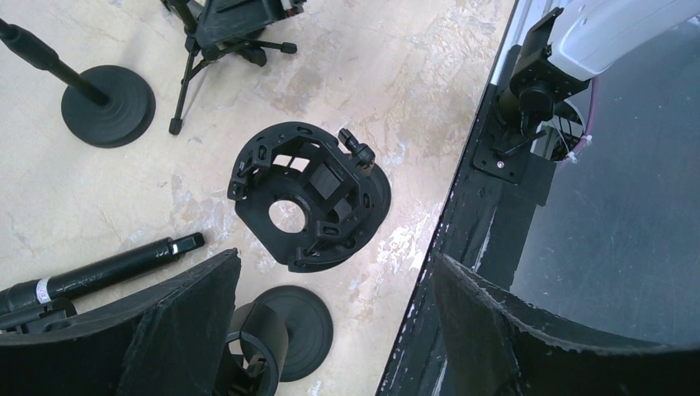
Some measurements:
Depth of the point at [432, 362] from the viewer in m? Number only.

0.430

Depth of the point at [2, 200] from the viewer in m? Number only.

0.431

Depth of the point at [283, 17] from the viewer in m? Number only.

0.311

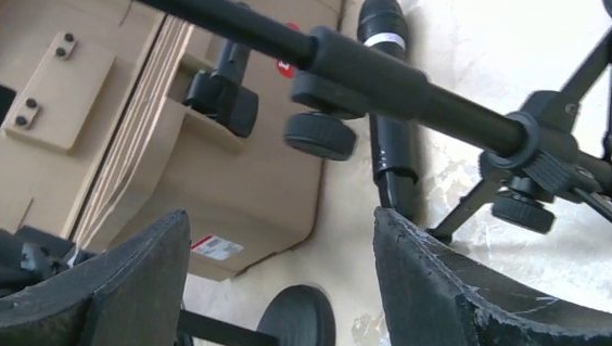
Depth of the point at [482, 127] from the viewer in m? Number only.

0.161

Depth of the point at [425, 51] from the viewer in m? Number only.

0.400

Depth of the point at [194, 180] from the viewer in m? Number only.

0.368

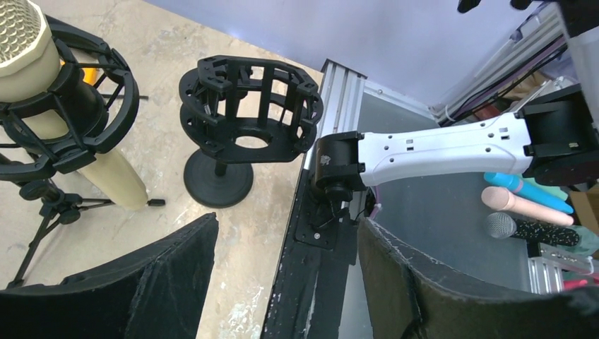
Depth of the point at [357, 123] from the viewer in m? Number only.

0.627

Depth of the point at [37, 280] from the viewer in m? Number only.

0.378

Depth of the point at [229, 312] from the viewer in m? Number only.

0.430

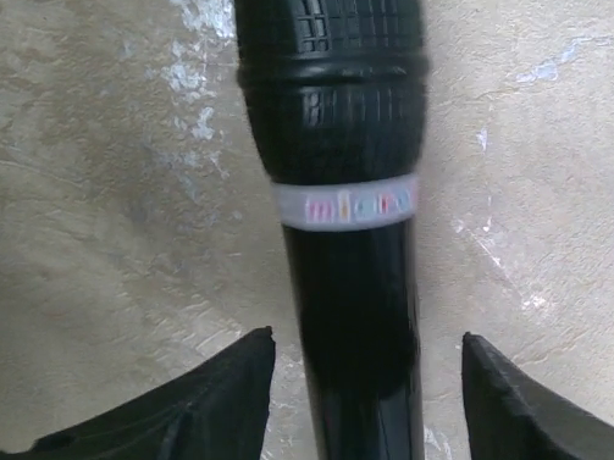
Depth of the point at [451, 365] from the viewer in m? Number only.

0.171

Depth of the point at [4, 370] from the viewer in m? Number only.

0.183

Depth of the point at [233, 192] from the viewer in m? Number only.

0.166

